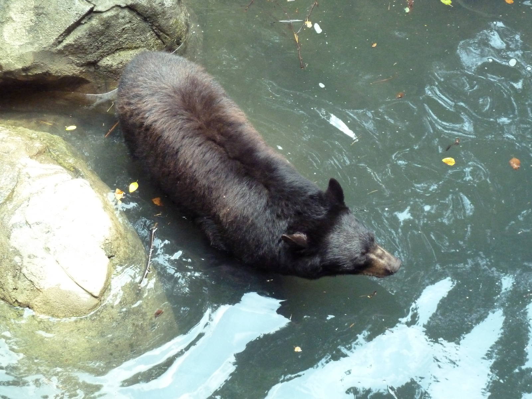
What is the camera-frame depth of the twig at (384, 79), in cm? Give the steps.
Edge pixels: (371, 84), (394, 76)
Real span parallel to the image plane ≈ 12.2 cm
Span in pixels = √((394 - 371)² + (84 - 76)²) = 24 px
Focal length ≈ 1030 px
Depth = focal length × real span / span in pixels = 1030 × 12.2 / 24 = 523.6 cm
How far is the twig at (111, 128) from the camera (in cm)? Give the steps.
Edge pixels: (118, 122), (104, 137)
Real span parallel to the image plane ≈ 9.8 cm
Span in pixels = √((118 - 104)² + (137 - 122)²) = 21 px
Depth = focal length × real span / span in pixels = 1030 × 9.8 / 21 = 480.7 cm
